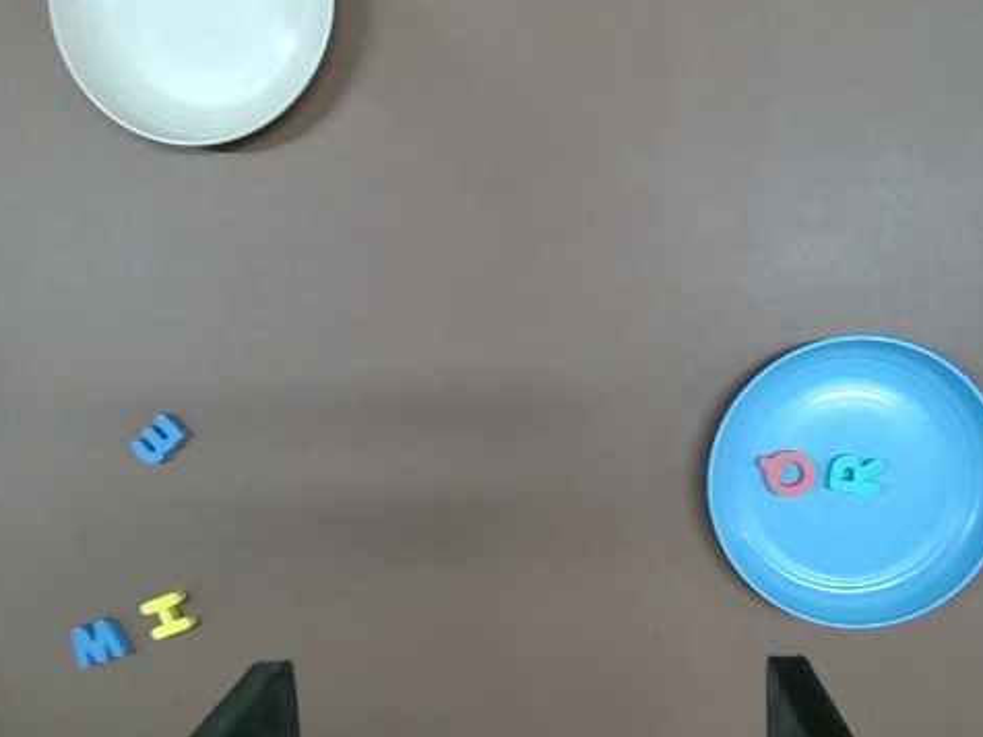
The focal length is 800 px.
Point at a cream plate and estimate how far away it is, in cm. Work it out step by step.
Location: (131, 75)
Opposite edges: (50, 14), (333, 14)
Size in pixels = 333 − 50 = 283 px
Real size ≈ 19.8 cm
Distance = focal length × real size / size in pixels = 800 × 19.8 / 283 = 56.0 cm
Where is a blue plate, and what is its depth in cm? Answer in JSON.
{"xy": [932, 572], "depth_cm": 54.0}
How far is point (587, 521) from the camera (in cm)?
56.9
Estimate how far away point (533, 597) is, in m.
0.577
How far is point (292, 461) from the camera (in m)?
0.582
